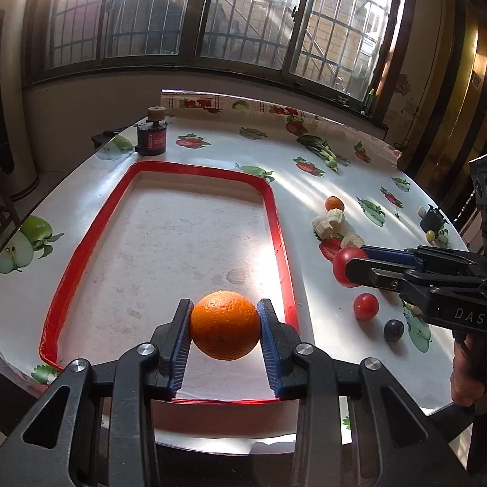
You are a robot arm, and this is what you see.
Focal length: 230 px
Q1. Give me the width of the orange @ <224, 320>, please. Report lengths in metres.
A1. Somewhere near 0.033 m.

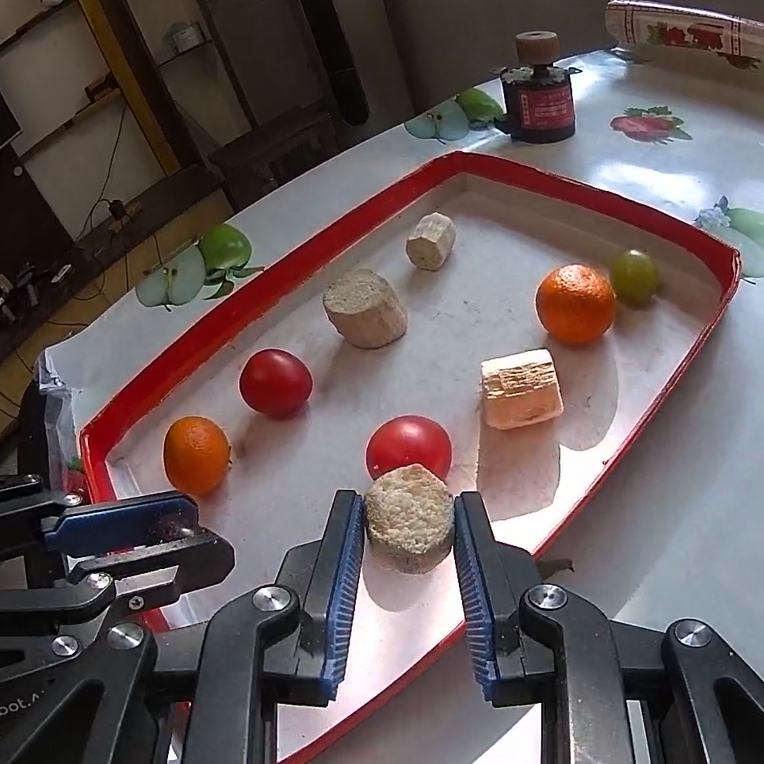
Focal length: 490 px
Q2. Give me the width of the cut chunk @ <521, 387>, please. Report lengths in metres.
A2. Somewhere near 0.030 m.

